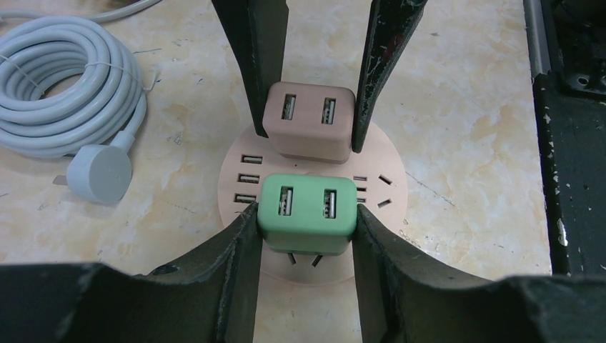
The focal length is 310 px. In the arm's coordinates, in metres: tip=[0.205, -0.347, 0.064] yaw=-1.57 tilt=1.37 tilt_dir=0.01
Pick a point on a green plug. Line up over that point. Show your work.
Green plug: pixel (308, 203)
Where the gripper would land: (308, 211)
Offset right in the image ≈ 0.001 m
Offset up in the image ≈ -0.006 m, after correcting for the viewing angle (in raw pixels, the point is above the landing spot)
Image right, in the arm's axes = (cos(yaw), sin(yaw)) = (cos(-1.57), sin(-1.57)) = (0.001, -1.000)
Image up, in the arm's axes = (-sin(yaw), cos(yaw)) = (1.000, 0.001)
Move = offset right × image right + offset up × image up = 0.001 × (0.001, -1.000) + (-0.006) × (1.000, 0.001) = (-0.006, -0.001) m
New position = tip + move = (0.205, -0.347) + (-0.006, -0.001) = (0.199, -0.348) m
Distance to move = √((-0.006)² + (-0.001)²) = 0.006 m
Already lined up (within 0.02 m)? 0.006 < 0.02, so yes
